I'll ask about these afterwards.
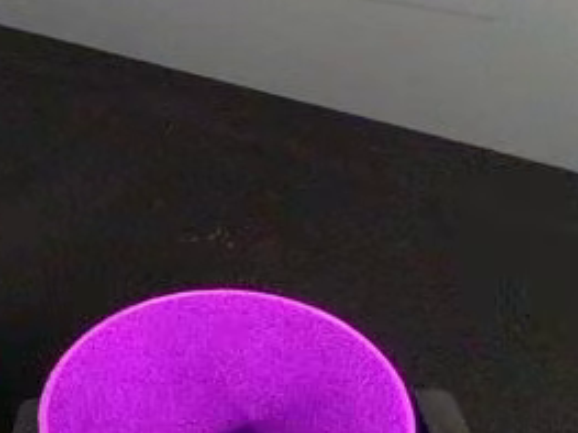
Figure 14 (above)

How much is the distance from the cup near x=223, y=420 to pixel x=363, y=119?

About 26.5 centimetres.

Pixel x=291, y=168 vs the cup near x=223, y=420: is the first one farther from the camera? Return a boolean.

True

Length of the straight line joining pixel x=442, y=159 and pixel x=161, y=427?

About 25.1 centimetres.

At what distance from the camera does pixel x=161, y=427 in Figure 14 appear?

About 16.7 centimetres.

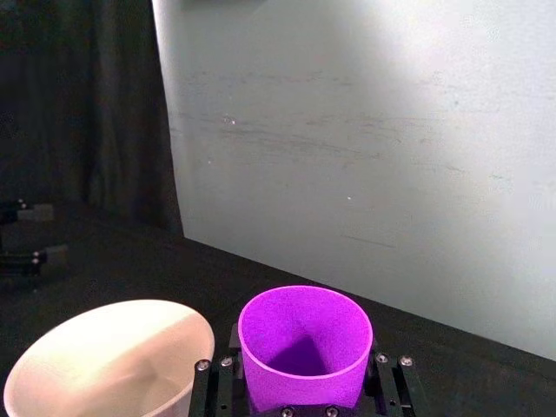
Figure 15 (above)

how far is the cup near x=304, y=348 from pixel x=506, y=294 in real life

About 64.0 centimetres.

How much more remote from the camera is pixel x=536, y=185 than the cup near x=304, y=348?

About 40.4 centimetres.

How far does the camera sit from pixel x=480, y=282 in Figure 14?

About 32.6 centimetres.

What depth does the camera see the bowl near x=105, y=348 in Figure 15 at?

About 29.3 centimetres.

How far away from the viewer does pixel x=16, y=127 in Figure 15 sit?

About 86.7 centimetres.

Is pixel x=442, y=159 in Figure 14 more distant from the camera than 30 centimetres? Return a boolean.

True

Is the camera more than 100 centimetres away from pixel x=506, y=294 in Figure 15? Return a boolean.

False

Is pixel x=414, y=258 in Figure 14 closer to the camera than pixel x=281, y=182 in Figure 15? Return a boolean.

True

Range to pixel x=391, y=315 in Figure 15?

About 41.3 centimetres.

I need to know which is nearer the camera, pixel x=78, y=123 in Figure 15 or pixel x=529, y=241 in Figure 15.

Pixel x=529, y=241 in Figure 15.

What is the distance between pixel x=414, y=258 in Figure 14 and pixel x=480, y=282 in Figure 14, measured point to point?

About 2.5 centimetres.

